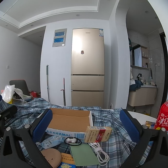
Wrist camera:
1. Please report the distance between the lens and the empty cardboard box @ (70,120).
Around 37.1cm
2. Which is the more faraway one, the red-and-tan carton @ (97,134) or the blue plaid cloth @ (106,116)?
The blue plaid cloth
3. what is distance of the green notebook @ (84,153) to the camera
Around 16.3cm
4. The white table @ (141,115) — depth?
Around 37.4cm
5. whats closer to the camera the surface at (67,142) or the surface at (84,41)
The surface at (67,142)
